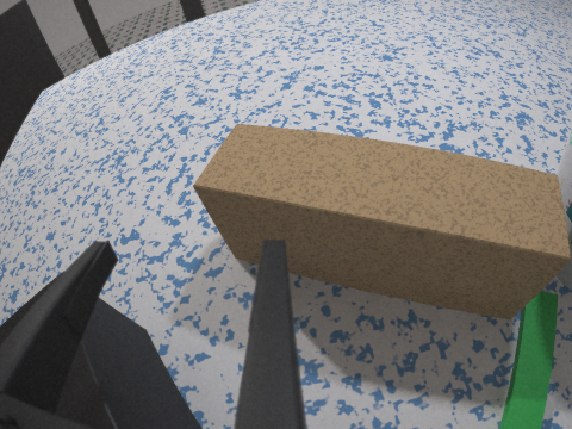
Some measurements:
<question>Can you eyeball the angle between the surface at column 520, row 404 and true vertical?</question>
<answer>90 degrees</answer>
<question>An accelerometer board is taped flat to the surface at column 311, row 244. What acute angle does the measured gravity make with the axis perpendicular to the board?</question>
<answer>90 degrees</answer>
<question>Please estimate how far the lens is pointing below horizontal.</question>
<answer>51 degrees</answer>
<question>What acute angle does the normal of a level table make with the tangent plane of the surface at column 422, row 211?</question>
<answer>90 degrees</answer>
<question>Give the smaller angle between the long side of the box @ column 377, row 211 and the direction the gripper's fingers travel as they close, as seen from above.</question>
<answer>19 degrees</answer>
